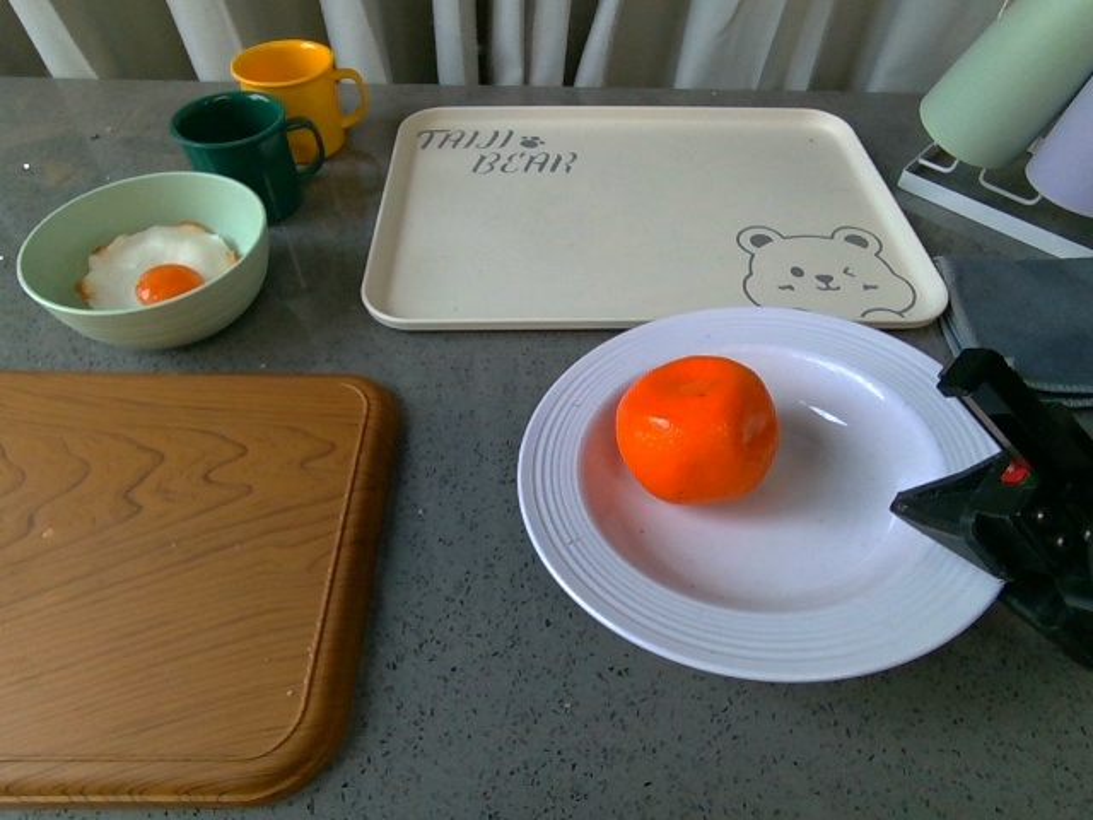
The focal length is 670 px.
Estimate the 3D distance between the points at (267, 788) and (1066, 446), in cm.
30.2
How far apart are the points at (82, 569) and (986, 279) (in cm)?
55.3
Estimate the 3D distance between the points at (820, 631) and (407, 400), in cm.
25.2
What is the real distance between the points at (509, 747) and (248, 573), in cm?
13.9
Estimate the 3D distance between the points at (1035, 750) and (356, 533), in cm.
31.0
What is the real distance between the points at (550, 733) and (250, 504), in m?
0.179
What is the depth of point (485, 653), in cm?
29.7
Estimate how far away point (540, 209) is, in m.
0.503
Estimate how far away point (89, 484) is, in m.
0.331
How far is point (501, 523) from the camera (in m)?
0.339
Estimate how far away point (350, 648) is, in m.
0.292
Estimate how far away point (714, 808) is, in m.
0.262
